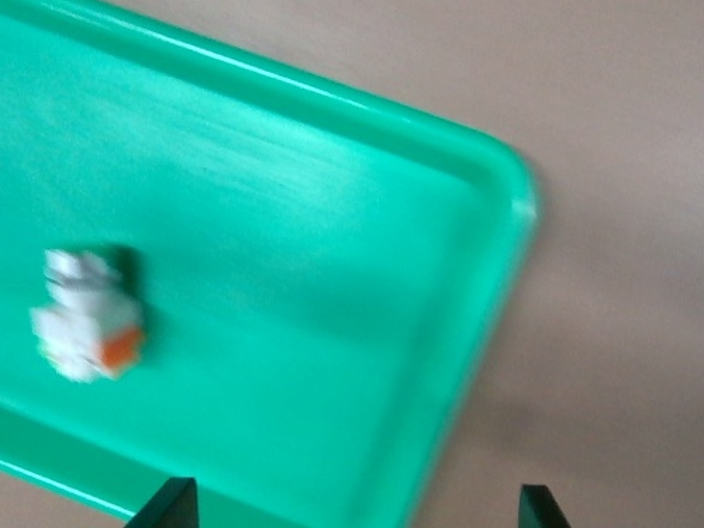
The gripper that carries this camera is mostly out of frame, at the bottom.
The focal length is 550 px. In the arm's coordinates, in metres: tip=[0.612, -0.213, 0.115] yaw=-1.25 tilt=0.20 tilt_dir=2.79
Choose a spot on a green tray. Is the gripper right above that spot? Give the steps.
Green tray: at (327, 235)
Where the gripper would land: (400, 377)
Offset right in the image: about -0.033 m
Offset up in the image: about 0.071 m
Image right, in the arm's axes = (cos(yaw), sin(yaw)) = (cos(-1.25), sin(-1.25)) = (0.315, -0.949)
Image up, in the arm's axes = (-sin(yaw), cos(yaw)) = (0.949, 0.315)
Move = offset right * image right + offset up * image up = -0.033 * (0.315, -0.949) + 0.071 * (0.949, 0.315) = (0.057, 0.054) m
New position = tip + move = (0.612, -0.213) + (0.057, 0.054) = (0.669, -0.159) m
Distance to move = sqrt(0.057^2 + 0.054^2) = 0.079 m
Lined up (within 0.02 m)? 0.079 >= 0.02, so no
